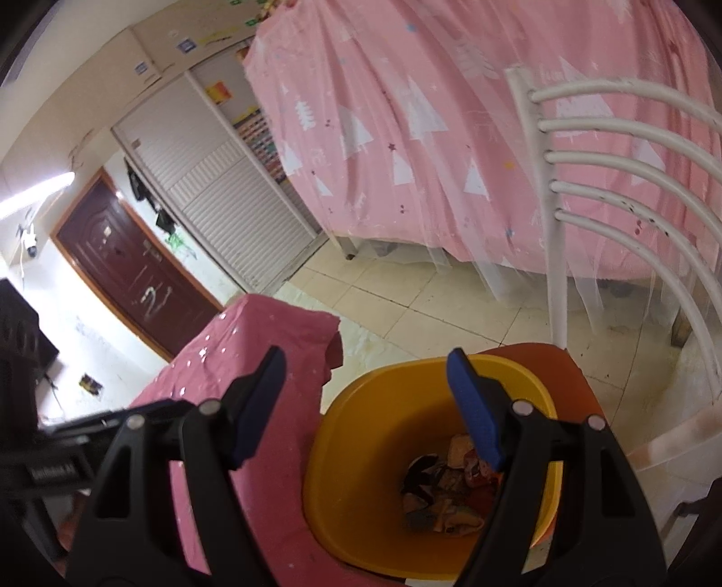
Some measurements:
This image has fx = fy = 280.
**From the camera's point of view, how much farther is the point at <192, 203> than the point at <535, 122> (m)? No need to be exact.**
1.5

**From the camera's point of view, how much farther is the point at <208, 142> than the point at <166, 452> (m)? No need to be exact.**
1.6

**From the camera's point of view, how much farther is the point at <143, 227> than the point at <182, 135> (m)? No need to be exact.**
0.4

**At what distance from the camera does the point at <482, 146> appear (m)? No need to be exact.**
0.7

